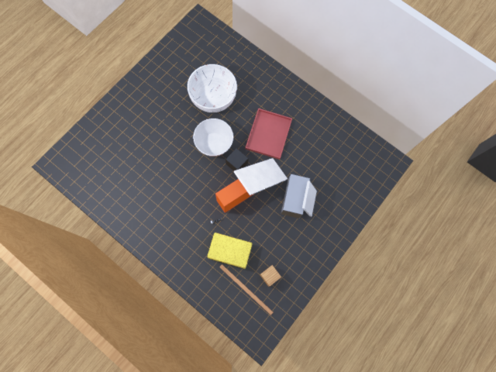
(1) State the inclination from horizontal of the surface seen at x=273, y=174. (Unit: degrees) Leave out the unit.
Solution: 40
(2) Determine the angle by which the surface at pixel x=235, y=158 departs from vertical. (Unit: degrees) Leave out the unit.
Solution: 90
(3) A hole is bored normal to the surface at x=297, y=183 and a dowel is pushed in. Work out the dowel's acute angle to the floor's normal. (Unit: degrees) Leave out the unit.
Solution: 0
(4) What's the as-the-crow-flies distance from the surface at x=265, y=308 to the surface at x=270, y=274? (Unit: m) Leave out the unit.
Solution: 0.090
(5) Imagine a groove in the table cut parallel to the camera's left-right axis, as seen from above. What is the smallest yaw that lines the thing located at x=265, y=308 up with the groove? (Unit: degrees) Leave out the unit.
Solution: 42
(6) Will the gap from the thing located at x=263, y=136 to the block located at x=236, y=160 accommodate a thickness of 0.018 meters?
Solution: yes
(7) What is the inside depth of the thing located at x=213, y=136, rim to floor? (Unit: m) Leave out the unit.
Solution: 0.051
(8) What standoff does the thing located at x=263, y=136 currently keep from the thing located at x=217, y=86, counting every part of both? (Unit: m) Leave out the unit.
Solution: 0.077
